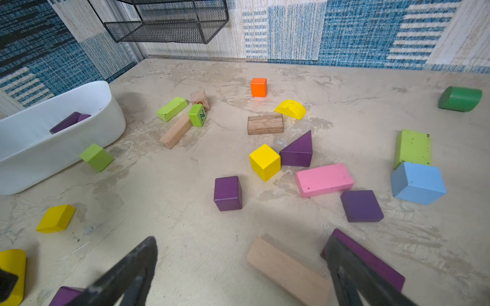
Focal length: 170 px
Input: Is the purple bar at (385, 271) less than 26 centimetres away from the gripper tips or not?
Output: Yes
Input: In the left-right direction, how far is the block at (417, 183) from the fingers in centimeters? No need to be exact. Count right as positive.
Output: 18
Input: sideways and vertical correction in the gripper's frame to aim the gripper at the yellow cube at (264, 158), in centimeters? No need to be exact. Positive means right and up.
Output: [3, -2]
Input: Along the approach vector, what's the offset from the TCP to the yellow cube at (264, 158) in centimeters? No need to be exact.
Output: 14
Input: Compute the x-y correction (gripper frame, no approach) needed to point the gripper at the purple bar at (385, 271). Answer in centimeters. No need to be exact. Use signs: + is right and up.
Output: [12, -7]
